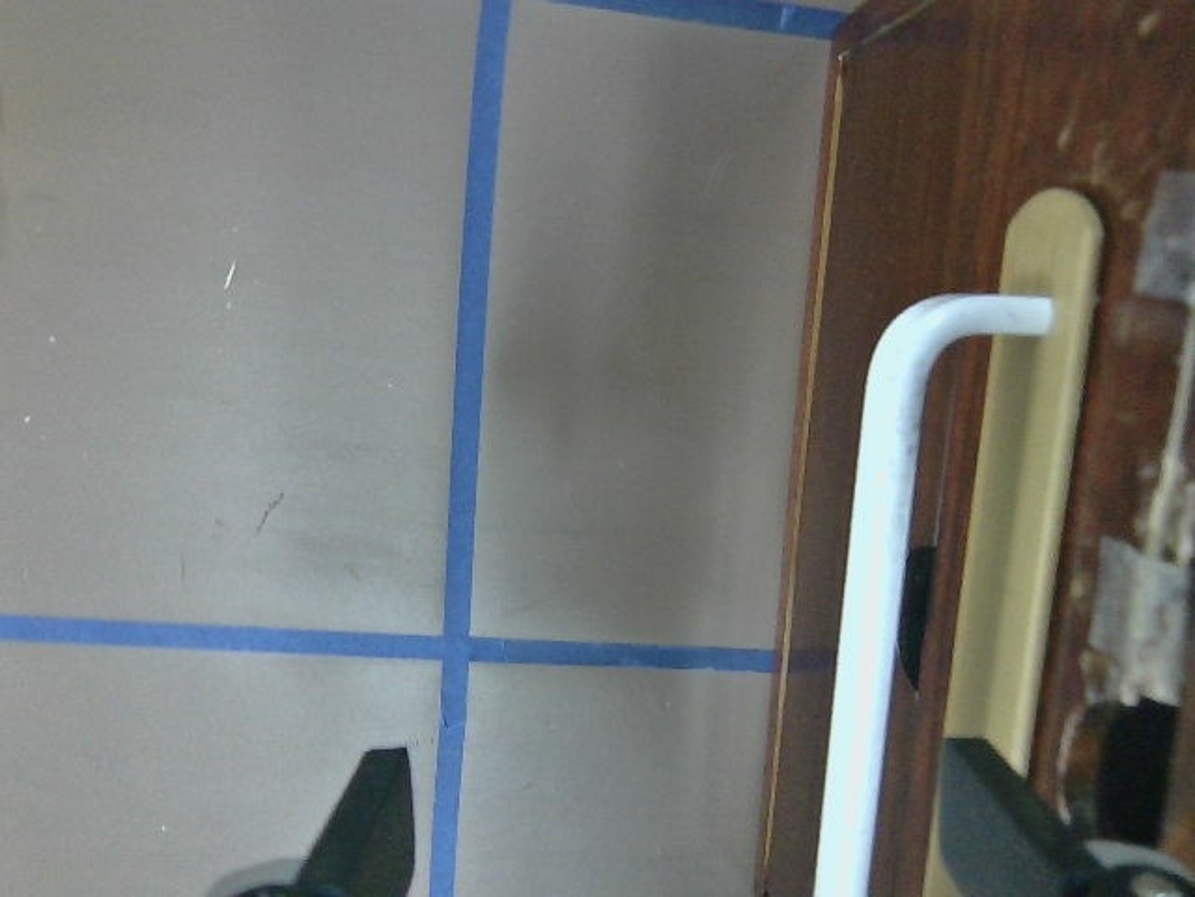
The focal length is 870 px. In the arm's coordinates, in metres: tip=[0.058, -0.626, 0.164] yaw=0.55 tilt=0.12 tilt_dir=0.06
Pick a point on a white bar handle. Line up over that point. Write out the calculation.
White bar handle: at (882, 598)
Going straight down, the gripper lands at: (588, 524)
Offset right in the picture ≈ 0.049 m
Offset up in the picture ≈ 0.022 m, ignoring height (the point only appears below the landing spot because of the viewpoint)
Picture right, in the arm's axes = (cos(yaw), sin(yaw)) = (cos(0.55), sin(0.55)) = (0.853, 0.523)
Picture up, in the arm's axes = (-sin(yaw), cos(yaw)) = (-0.523, 0.853)
Move = offset right · picture right + offset up · picture up = 0.049 · (0.853, 0.523) + 0.022 · (-0.523, 0.853) = (0.030, 0.044) m
New position = tip + move = (0.058, -0.626) + (0.030, 0.044) = (0.088, -0.582) m
Length of the move = √(0.030² + 0.044²) = 0.053 m
Lined up before moving (within 0.02 m)? 0.053 ≥ 0.02, so no
